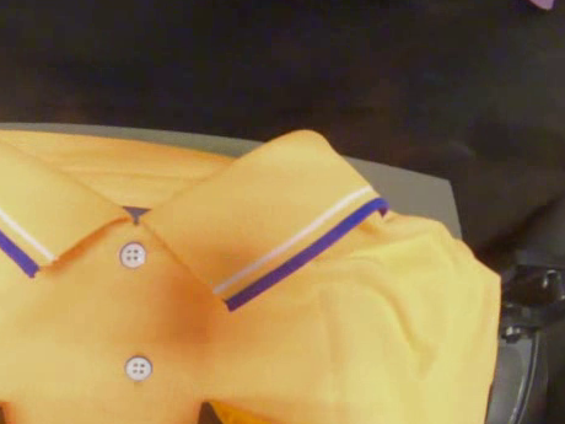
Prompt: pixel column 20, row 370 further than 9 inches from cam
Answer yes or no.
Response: No.

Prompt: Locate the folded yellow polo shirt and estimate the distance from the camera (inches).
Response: column 95, row 304, 5.0 inches

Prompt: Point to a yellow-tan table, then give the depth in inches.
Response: Not in this picture.

